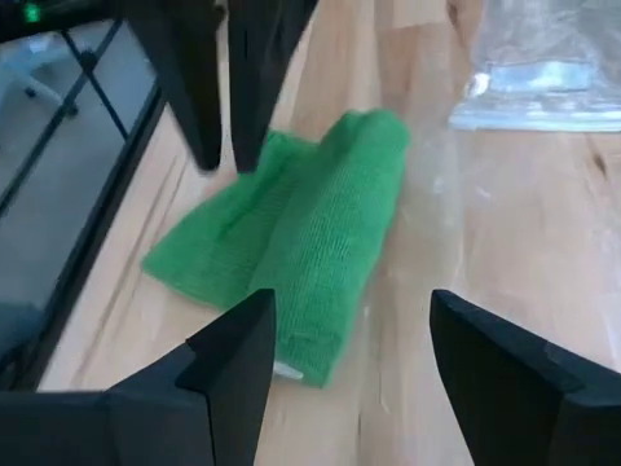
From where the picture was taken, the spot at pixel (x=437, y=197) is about 18.6 cm away.
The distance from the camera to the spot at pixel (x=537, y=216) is 16.8 cm.
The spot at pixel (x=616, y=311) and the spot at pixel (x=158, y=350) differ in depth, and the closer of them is the spot at pixel (x=616, y=311).
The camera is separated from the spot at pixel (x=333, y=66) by 26.1 cm.
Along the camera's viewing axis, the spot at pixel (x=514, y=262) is 16.0 cm out.
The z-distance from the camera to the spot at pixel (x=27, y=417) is 3.5 cm.
